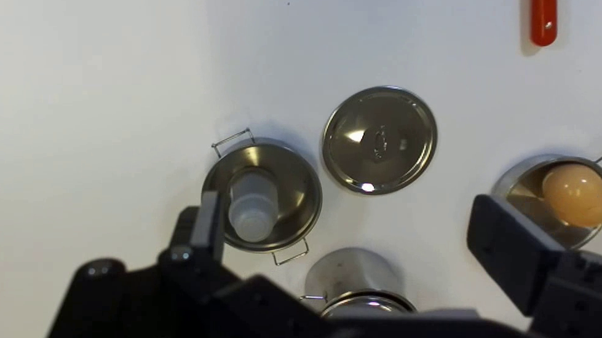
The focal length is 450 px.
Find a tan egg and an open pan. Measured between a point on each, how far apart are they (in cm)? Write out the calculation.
Tan egg: pixel (578, 195), depth ≈ 36.8 cm
Open pan: pixel (294, 188), depth ≈ 38.7 cm
Difference in the image plane ≈ 23.0 cm
Depth difference = 38.7 - 36.8 = 1.9 cm
Distance = √(difference in the image plane² + depth difference²) = √(23.0² + 1.9²) = 23.1 cm
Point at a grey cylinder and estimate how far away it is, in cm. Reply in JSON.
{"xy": [254, 211], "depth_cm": 33.1}
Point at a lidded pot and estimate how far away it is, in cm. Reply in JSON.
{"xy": [354, 276], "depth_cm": 39.0}
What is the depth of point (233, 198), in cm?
35.2
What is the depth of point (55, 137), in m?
0.389
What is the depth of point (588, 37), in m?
0.364
